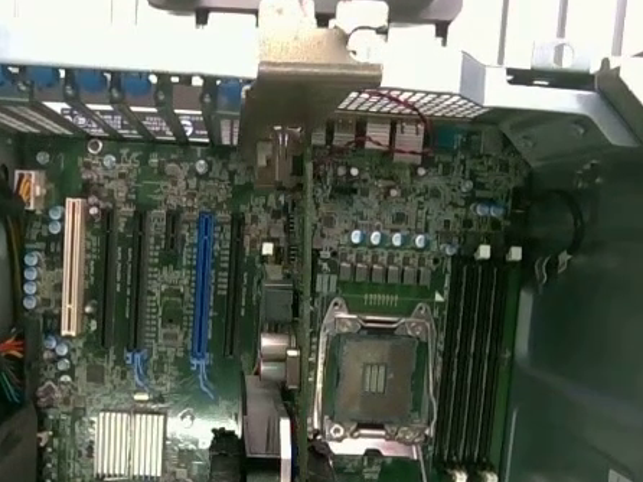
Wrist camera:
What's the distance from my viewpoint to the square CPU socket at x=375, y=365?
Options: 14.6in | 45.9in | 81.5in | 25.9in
14.6in
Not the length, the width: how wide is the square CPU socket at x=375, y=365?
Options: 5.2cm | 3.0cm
5.2cm
